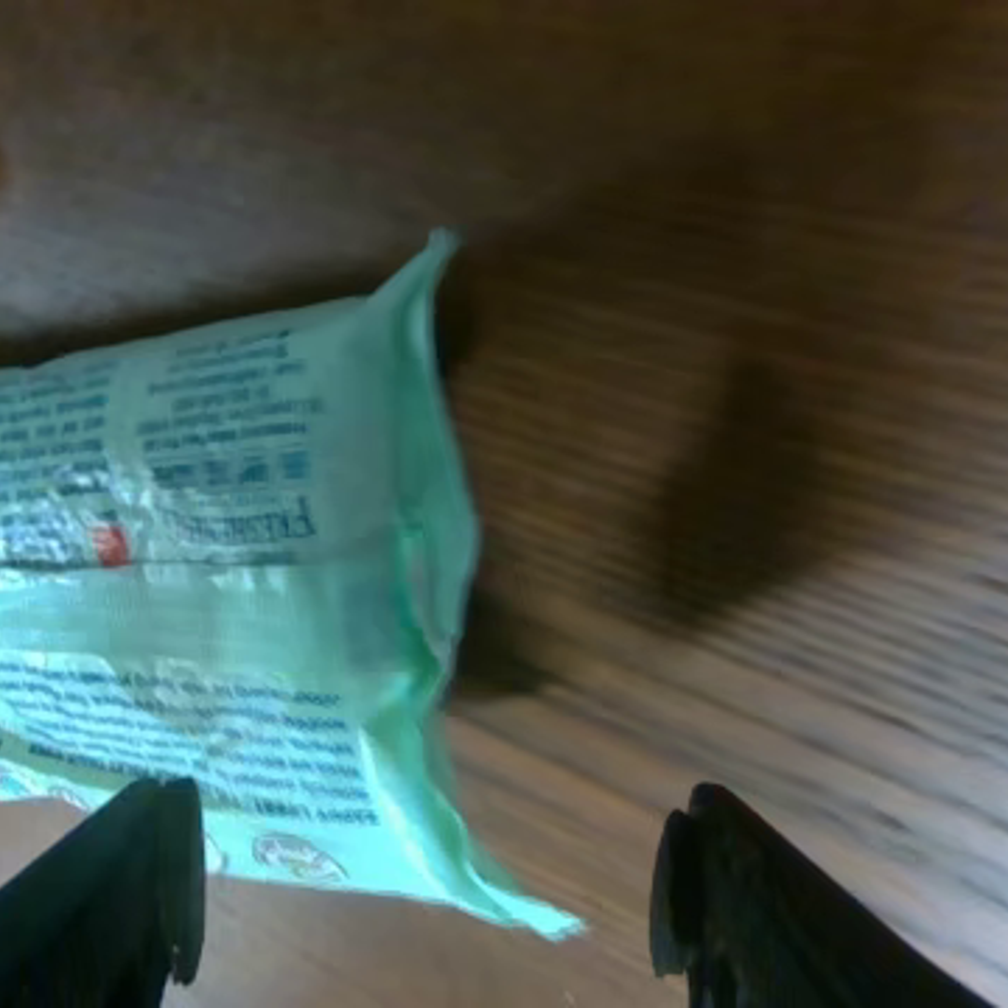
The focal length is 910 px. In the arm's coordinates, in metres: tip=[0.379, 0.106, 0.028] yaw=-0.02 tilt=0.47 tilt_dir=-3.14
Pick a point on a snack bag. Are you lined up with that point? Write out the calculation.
Snack bag: pixel (163, 527)
Where the gripper would land: (433, 804)
Gap right in the picture ≈ -0.035 m
Gap up in the picture ≈ 0.025 m
Picture right, in the arm's axes = (cos(yaw), sin(yaw)) = (cos(-0.02), sin(-0.02)) = (1.000, -0.020)
Picture up, in the arm's axes = (-sin(yaw), cos(yaw)) = (0.020, 1.000)
Move = gap right * picture right + gap up * picture up = -0.035 * (1.000, -0.020) + 0.025 * (0.020, 1.000) = (-0.035, 0.026) m
New position = tip + move = (0.379, 0.106) + (-0.035, 0.026) = (0.344, 0.132) m
Length of the move = sqrt((-0.035)^2 + 0.026^2) = 0.044 m
Lined up (within 0.02 m)? 0.044 >= 0.02, so no
